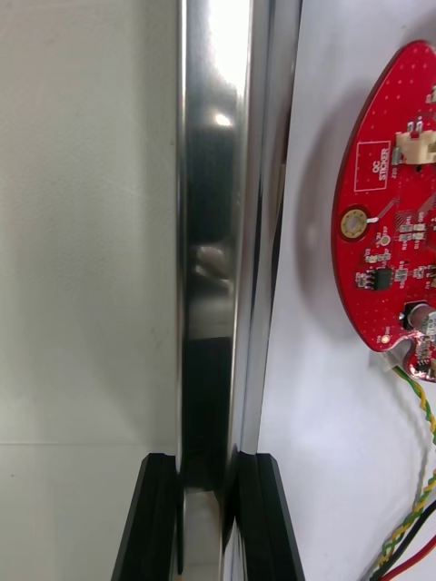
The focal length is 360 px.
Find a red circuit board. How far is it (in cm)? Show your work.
Location: (391, 228)
Opposite edges: (383, 71), (383, 351)
Span in pixels = 351 - 71 = 280 px
Physical span ≈ 6.0 cm
Depth = focal length * physical span / span in pixels = 360 * 6.0 / 280 = 7.7 cm
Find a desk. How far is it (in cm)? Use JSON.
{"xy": [81, 228], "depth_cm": 8.8}
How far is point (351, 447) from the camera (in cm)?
11.2
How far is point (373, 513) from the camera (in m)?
0.122
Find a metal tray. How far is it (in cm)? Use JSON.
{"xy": [213, 228], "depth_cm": 6.3}
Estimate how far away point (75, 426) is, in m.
0.110
